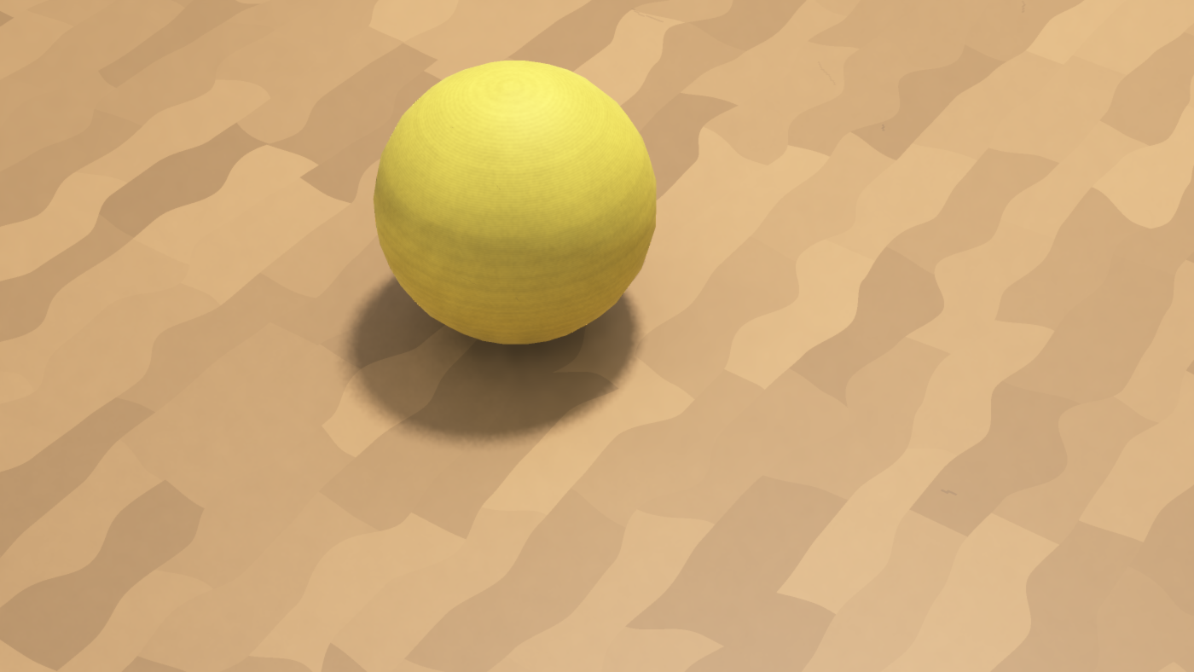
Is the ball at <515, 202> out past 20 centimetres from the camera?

Yes.

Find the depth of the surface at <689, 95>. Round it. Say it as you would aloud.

Fifty-three centimetres.

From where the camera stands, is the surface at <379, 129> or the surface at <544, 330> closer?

The surface at <544, 330>.

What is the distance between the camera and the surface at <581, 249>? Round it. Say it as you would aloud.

Forty-three centimetres.

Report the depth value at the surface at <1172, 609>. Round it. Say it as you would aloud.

Forty-one centimetres.

